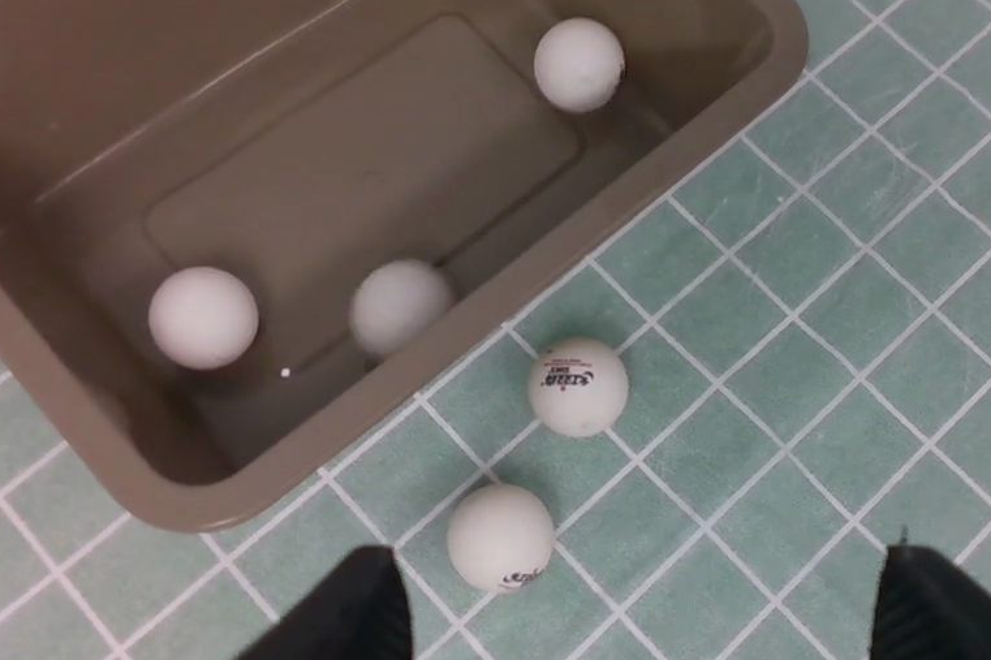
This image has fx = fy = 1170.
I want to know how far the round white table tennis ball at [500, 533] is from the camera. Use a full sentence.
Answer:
The round white table tennis ball at [500, 533] has a depth from the camera of 42.7 cm.
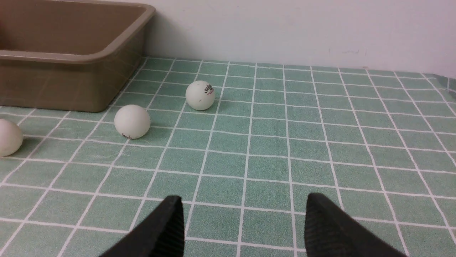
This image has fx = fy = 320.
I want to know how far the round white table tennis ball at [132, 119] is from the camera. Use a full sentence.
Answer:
The round white table tennis ball at [132, 119] has a depth from the camera of 36.3 cm.
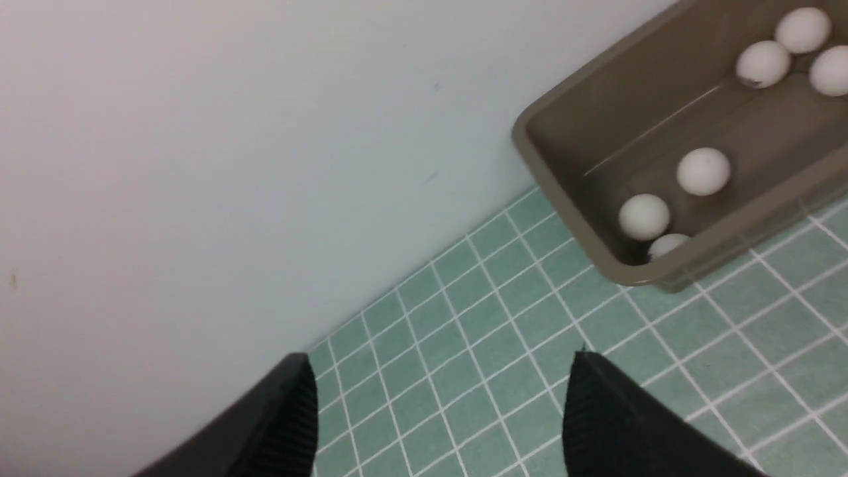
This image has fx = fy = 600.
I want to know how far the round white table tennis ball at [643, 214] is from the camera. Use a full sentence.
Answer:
The round white table tennis ball at [643, 214] has a depth from the camera of 50.3 cm.
